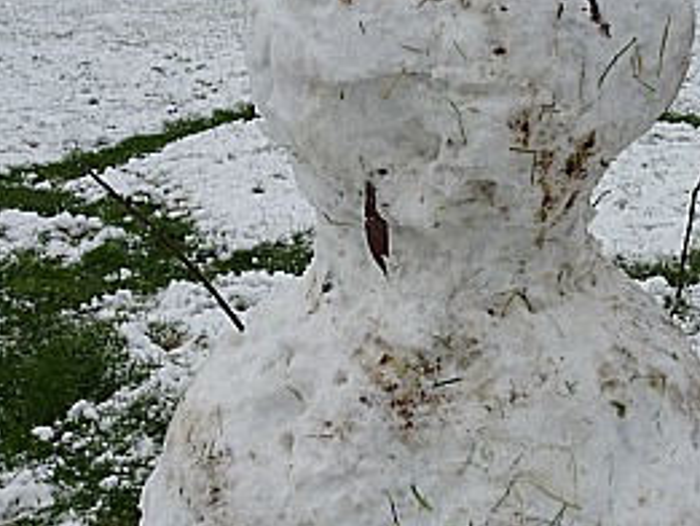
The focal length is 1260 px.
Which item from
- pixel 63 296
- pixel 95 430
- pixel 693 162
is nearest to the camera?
pixel 95 430

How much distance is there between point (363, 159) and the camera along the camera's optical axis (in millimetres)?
2767

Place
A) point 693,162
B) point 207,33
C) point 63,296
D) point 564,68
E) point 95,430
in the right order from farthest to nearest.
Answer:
point 207,33 → point 693,162 → point 63,296 → point 95,430 → point 564,68

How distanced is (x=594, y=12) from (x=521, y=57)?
0.63 ft

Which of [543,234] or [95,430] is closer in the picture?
[543,234]

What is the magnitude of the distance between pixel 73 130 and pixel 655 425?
8387mm

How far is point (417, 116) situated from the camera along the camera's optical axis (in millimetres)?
2665

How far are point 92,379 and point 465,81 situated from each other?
148 inches

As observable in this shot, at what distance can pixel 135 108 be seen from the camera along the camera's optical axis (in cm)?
1139

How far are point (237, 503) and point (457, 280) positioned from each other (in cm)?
72

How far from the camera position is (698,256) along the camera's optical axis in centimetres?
711

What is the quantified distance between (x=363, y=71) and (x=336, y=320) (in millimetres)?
640

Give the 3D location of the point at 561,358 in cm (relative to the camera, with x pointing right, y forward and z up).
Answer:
(48, 283, -22)

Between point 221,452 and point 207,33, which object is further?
point 207,33

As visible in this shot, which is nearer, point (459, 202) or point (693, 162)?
point (459, 202)

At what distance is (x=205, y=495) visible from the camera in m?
2.97

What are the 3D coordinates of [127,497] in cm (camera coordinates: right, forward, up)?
(-86, 492, -91)

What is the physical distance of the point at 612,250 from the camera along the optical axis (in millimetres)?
7282

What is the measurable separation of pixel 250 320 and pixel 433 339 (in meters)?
0.65

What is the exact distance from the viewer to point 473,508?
8.87ft

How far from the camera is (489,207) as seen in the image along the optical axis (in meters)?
2.73

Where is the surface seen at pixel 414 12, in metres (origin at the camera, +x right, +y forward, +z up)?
(0.13, 2.56, 0.50)

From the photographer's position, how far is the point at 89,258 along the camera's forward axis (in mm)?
7549
